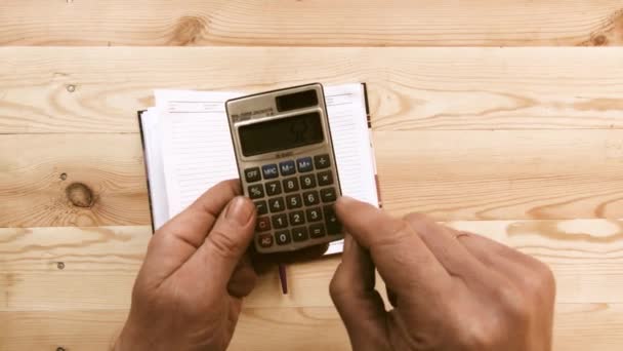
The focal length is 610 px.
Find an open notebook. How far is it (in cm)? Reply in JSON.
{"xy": [211, 155], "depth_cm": 53.0}
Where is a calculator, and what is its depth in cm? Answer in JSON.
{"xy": [287, 165], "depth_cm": 45.6}
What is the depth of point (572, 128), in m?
0.555
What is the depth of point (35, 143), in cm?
54.6
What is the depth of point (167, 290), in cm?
41.6
